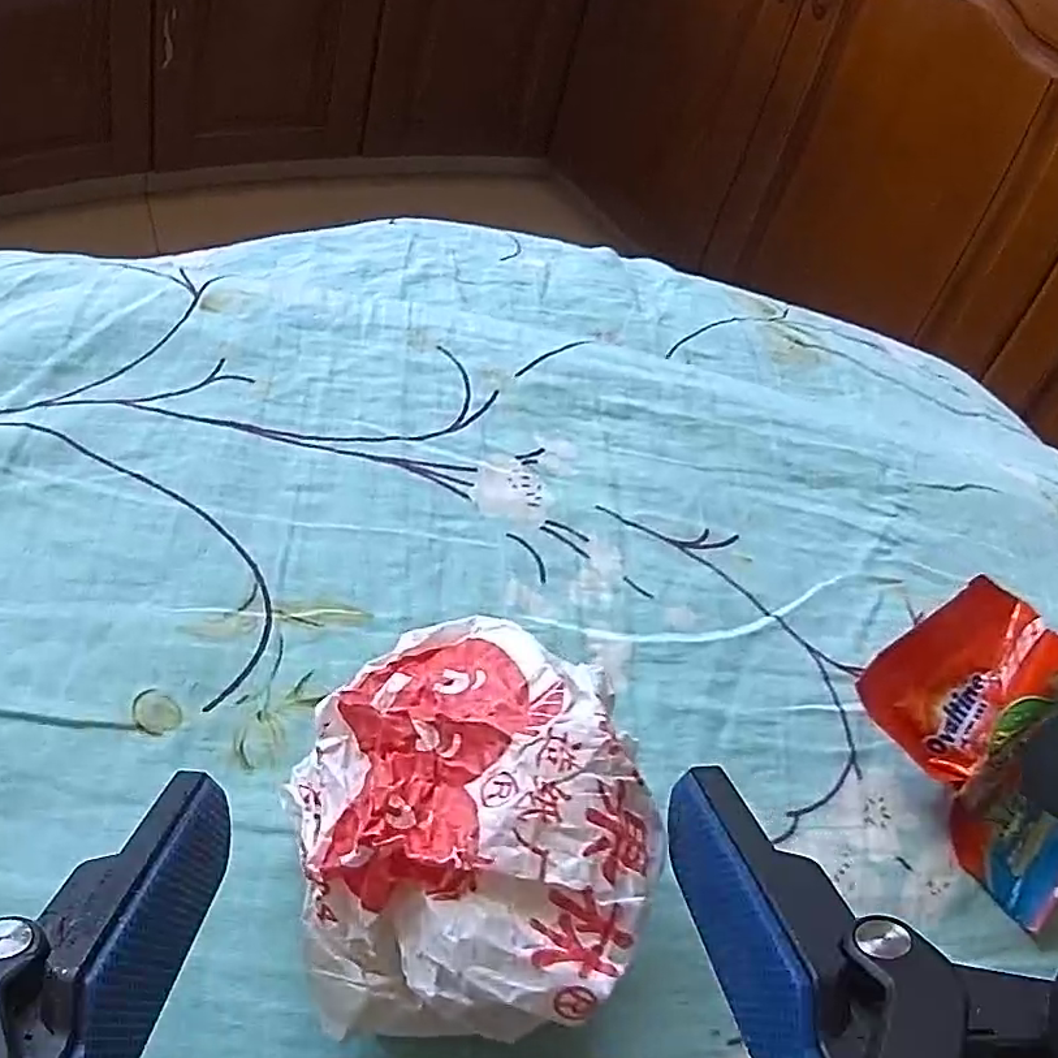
> Tell me the distance from the camera to the wrapper at pixel (476, 820).
10.4 cm.
> Width of the wrapper at pixel (476, 820) please.
5.2 cm.
